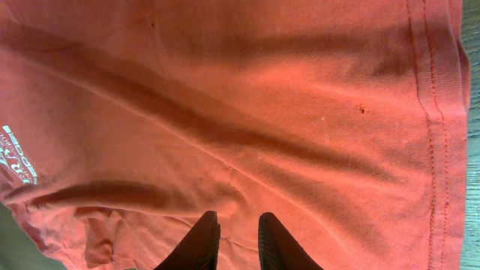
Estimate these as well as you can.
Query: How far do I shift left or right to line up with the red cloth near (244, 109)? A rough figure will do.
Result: 4 mm to the right
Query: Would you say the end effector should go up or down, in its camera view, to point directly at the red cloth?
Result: Up
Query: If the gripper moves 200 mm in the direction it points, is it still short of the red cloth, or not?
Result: No
